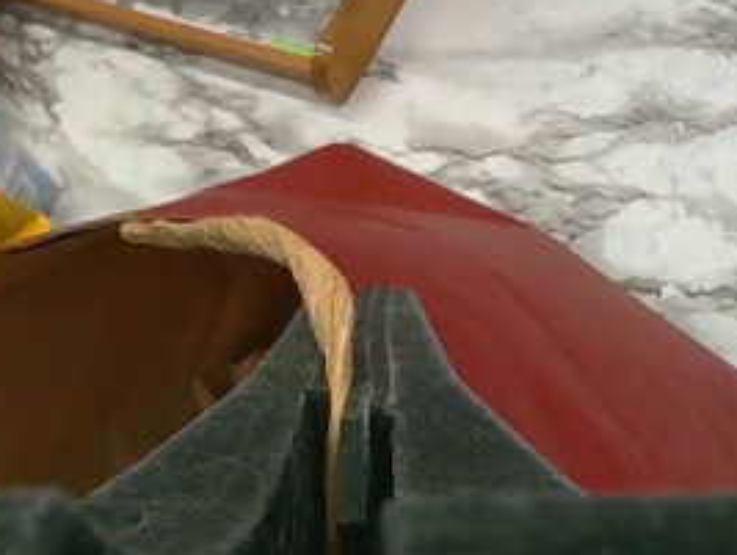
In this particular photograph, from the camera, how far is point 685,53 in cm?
55.0

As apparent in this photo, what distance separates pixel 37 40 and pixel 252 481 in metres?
0.629

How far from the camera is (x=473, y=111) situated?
56.4 centimetres

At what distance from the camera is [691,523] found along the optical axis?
3.5 centimetres

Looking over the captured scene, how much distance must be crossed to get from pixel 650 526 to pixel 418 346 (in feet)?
0.273

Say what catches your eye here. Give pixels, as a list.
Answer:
- twisted paper handle (263, 247)

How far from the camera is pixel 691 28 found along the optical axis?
556mm

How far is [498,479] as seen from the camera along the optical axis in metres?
0.083

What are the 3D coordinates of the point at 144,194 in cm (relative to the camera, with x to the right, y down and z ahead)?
(-12.0, -4.5, 58.8)

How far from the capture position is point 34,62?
65.2cm

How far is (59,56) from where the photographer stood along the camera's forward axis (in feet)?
2.132

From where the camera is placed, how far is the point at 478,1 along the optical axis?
596 mm

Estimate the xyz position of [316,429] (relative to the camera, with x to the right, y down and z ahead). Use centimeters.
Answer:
(-0.5, 1.3, 9.7)

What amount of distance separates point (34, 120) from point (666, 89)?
0.357 m

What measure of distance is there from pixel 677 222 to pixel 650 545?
49.5 centimetres
